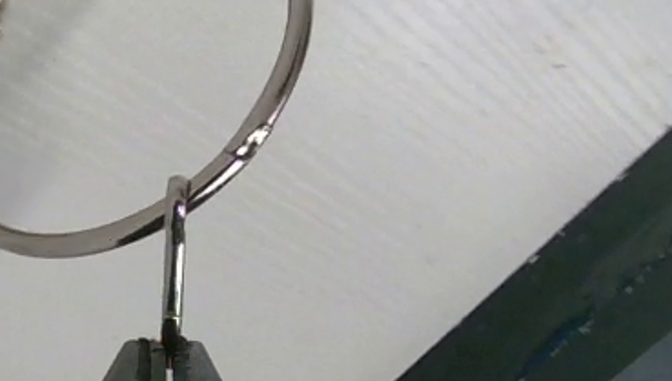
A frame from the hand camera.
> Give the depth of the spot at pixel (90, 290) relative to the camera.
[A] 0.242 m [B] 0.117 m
A
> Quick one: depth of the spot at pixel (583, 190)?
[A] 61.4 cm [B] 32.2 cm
B
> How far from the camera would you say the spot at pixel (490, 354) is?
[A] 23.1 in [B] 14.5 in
B
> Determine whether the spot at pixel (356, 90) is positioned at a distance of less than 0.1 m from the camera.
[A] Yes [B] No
B
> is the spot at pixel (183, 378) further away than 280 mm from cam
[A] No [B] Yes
A
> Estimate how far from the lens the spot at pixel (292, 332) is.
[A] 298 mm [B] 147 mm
A
